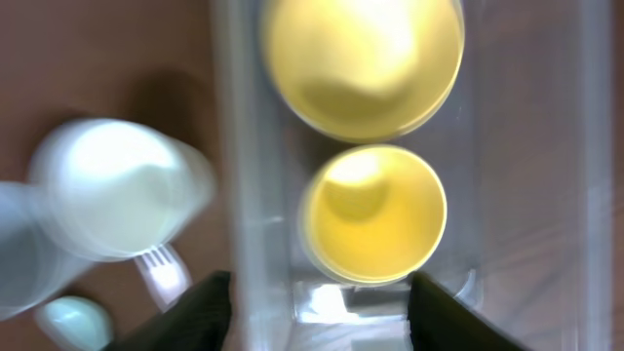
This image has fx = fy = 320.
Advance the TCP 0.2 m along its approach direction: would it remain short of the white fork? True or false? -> False
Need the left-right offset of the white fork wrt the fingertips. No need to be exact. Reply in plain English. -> I'd say 0.13 m left.
